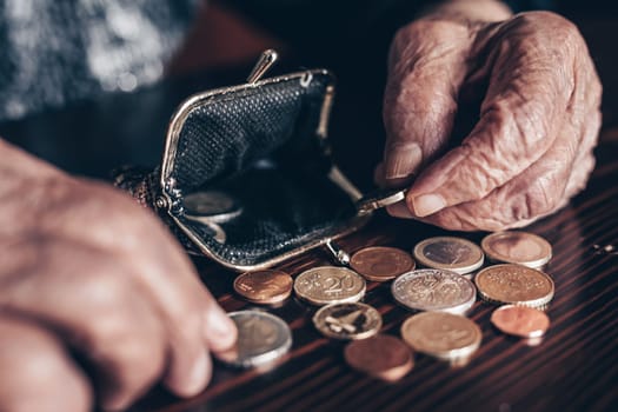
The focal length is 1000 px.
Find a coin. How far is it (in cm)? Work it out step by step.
Location: (434, 291)
Edge pixels: (391, 286), (476, 296)
Size in the image = √((476 - 391)² + (296 - 286)²) = 86 px
Physical size ≈ 2.6 cm
Distance = focal length · physical size / size in the image = 1000 · 2.6 / 86 = 30.2 cm
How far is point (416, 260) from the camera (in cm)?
32.3
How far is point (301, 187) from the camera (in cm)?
35.9
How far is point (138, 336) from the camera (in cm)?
23.9
